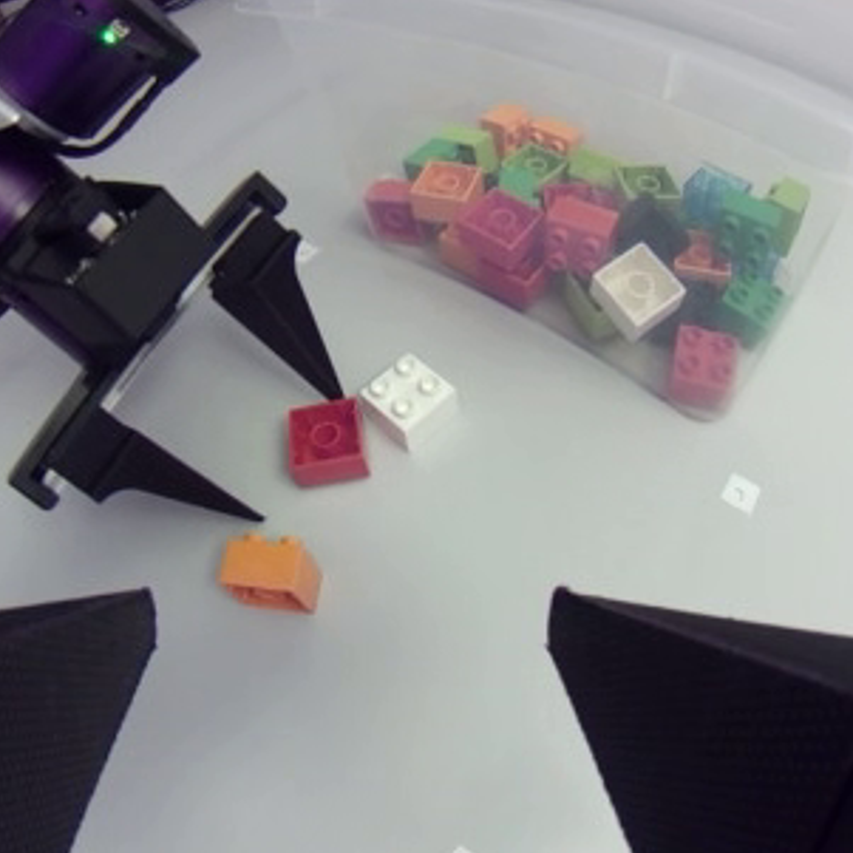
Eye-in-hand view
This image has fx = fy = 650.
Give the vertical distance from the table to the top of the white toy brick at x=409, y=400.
about 0.9 inches
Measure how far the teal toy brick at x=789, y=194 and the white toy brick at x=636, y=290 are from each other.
about 3.6 inches
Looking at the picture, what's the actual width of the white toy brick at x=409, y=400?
about 1.5 inches
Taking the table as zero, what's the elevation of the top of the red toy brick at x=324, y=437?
about 0.7 inches
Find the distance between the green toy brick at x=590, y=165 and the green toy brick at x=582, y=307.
about 3.4 inches
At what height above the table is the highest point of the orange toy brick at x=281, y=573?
about 1.2 inches
